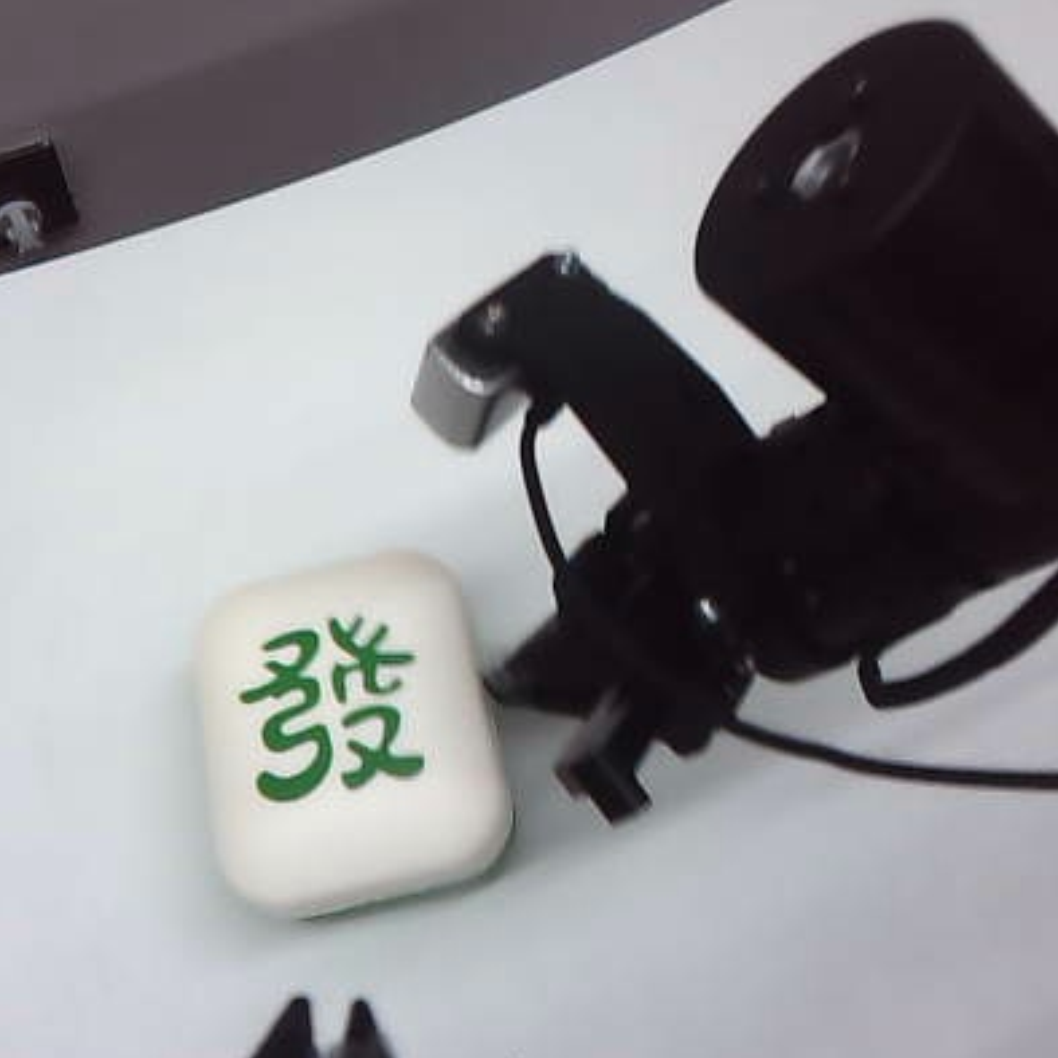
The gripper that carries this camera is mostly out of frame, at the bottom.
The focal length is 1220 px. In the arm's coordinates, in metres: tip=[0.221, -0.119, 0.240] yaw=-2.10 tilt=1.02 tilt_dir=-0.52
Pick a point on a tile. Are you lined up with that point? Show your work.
Tile: pixel (353, 731)
Spot straight below the gripper: below the image
Gap right in the image ≈ -0.022 m
Gap up in the image ≈ 0.123 m
Image right, in the arm's axes = (cos(yaw), sin(yaw)) = (cos(-2.10), sin(-2.10)) = (-0.505, -0.863)
Image up, in the arm's axes = (-sin(yaw), cos(yaw)) = (0.863, -0.505)
Move = gap right * image right + gap up * image up = -0.022 * (-0.505, -0.863) + 0.123 * (0.863, -0.505) = (0.117, -0.043) m
Target = tip + move = (0.221, -0.119) + (0.117, -0.043) = (0.338, -0.162) m
Distance to move = sqrt(0.117^2 + (-0.043)^2) = 0.125 m
Lined up (within 0.02 m)? 0.125 >= 0.02, so no
